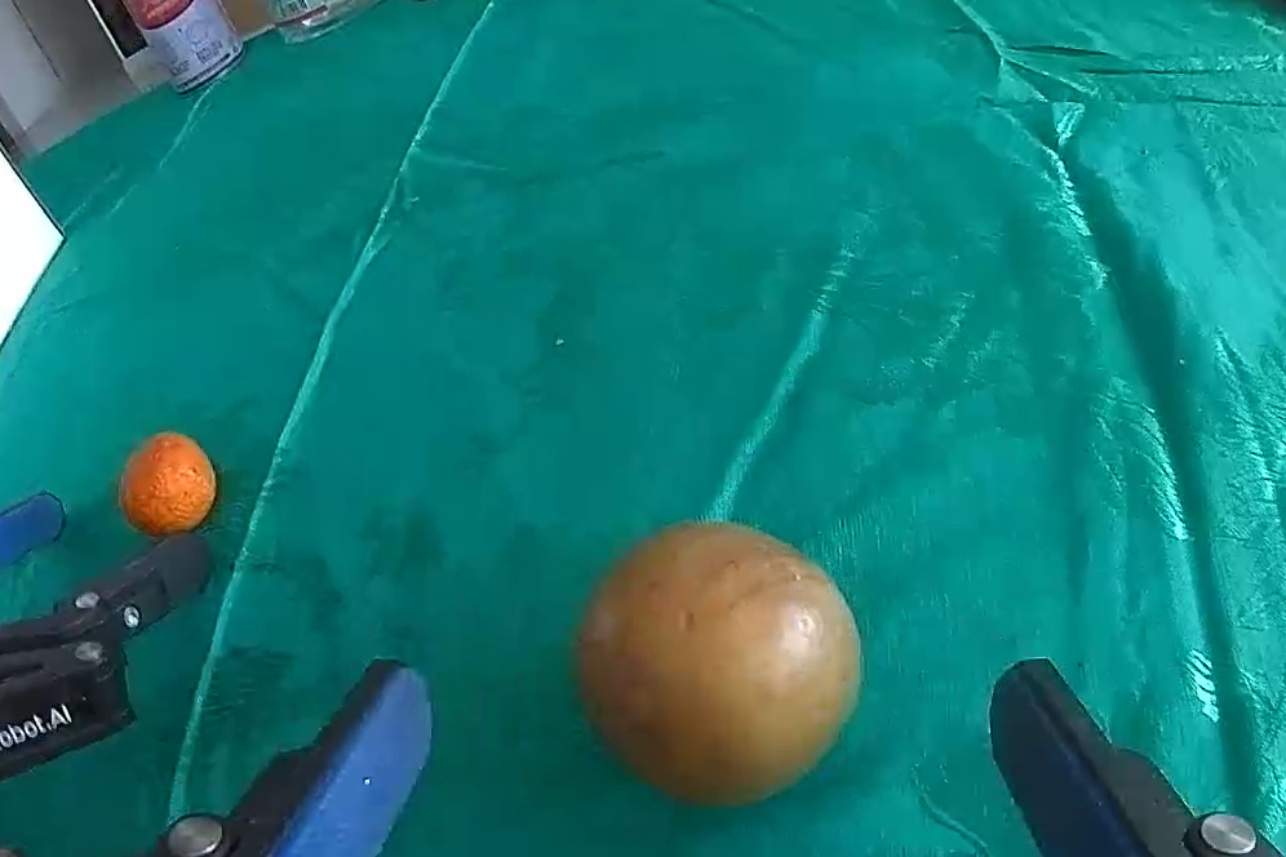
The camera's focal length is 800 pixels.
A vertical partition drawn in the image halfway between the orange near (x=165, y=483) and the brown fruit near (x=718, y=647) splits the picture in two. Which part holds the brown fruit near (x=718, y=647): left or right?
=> right
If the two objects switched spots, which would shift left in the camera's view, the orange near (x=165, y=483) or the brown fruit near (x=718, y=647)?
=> the brown fruit
